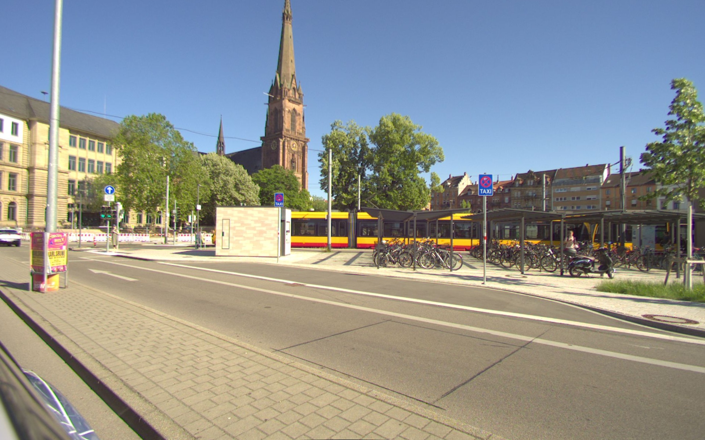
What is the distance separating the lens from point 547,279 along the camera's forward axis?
13.3m

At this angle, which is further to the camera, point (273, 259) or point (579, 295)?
point (273, 259)

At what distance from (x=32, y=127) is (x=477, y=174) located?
77.6 metres

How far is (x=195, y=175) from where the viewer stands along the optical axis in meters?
63.3

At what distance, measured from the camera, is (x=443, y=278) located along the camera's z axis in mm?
12366

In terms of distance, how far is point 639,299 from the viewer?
347 inches

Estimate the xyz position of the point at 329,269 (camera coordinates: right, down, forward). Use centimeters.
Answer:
(-69, 200, 1483)

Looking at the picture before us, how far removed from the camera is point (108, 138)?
2420 inches

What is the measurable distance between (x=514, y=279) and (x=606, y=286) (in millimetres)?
2895

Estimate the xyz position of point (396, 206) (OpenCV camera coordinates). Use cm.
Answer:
(750, -188, 5595)

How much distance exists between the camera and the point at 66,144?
65916mm

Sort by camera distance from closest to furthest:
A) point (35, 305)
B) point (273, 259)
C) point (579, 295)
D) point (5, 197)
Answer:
point (35, 305) → point (579, 295) → point (273, 259) → point (5, 197)

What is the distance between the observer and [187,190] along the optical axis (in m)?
67.5

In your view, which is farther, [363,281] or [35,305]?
[363,281]

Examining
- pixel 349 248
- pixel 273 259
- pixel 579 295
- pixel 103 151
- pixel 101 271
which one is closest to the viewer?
pixel 579 295

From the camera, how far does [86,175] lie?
69.9 metres

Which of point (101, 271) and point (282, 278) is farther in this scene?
point (101, 271)

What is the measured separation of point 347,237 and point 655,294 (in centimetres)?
2347

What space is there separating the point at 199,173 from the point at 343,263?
52.8 meters

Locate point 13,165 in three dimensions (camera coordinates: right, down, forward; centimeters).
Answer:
(-5448, -853, 5975)

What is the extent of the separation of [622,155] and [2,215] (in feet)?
262

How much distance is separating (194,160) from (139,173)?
9.29m

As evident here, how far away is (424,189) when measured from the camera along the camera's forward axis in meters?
60.0
